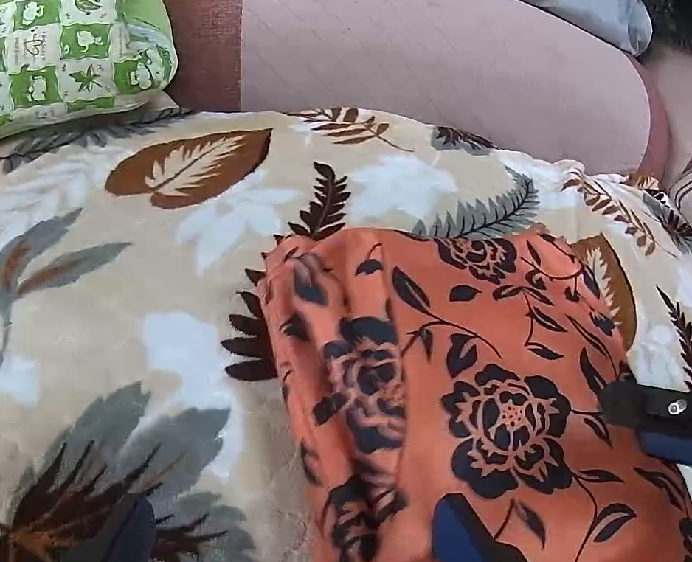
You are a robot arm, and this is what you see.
Query: Range to the spot at 676,399? Round it. Don't use digits.
Result: Fifteen centimetres
Query: Distance of the spot at 104,338 from the lens? Round it. Don't use digits.
Result: Twenty-three centimetres
Query: I'm checking: the spot at 382,318 further than 10 centimetres from the camera?
Result: Yes
Query: Looking at this photo, what's the depth of the spot at 22,512? Round it. Don't use digits.
Result: Fifteen centimetres
Query: Who is nearer to the camera, the spot at 172,433 or the spot at 655,240?
Result: The spot at 172,433
Query: I want to know how far the spot at 249,84 is from the camera. Round it. Don't use digits.
Result: Fifty centimetres
